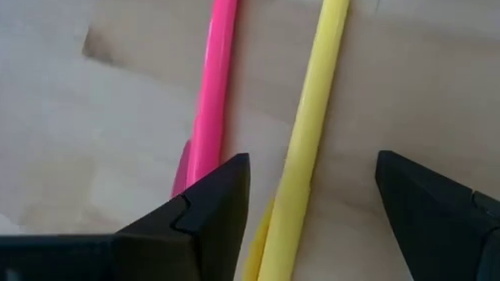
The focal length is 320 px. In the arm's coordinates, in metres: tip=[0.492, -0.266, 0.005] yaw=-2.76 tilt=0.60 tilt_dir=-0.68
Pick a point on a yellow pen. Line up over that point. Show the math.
Yellow pen: pixel (303, 127)
Spot straight below the gripper: (312, 161)
Gap right in the picture ≈ -0.002 m
Gap up in the picture ≈ 0.011 m
Picture right, in the arm's axes = (cos(yaw), sin(yaw)) = (cos(-2.76), sin(-2.76)) = (-0.928, -0.372)
Picture up, in the arm's axes = (-sin(yaw), cos(yaw)) = (0.372, -0.928)
Move = gap right × picture right + gap up × picture up = -0.002 × (-0.928, -0.372) + 0.011 × (0.372, -0.928) = (0.006, -0.009) m
Goal = tip + move = (0.492, -0.266) + (0.006, -0.009) = (0.498, -0.275) m
Distance to move = √(0.006² + (-0.009)²) = 0.011 m
Lined up before moving (within 0.02 m)? 0.011 < 0.02, so yes
